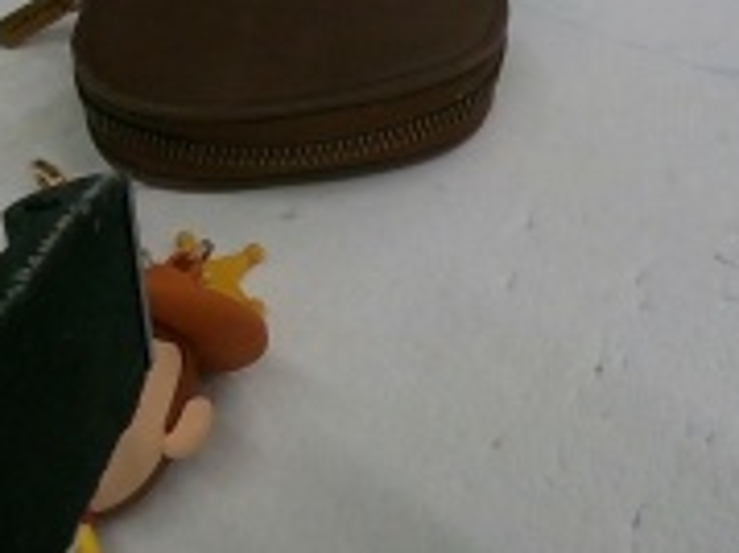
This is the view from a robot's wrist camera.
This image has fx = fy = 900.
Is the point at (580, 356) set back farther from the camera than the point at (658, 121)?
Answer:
nope
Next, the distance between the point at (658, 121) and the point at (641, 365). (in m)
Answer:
approximately 0.078 m
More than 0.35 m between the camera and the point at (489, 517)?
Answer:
nope
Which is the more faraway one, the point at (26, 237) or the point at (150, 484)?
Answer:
the point at (150, 484)
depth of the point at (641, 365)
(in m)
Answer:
approximately 0.180 m
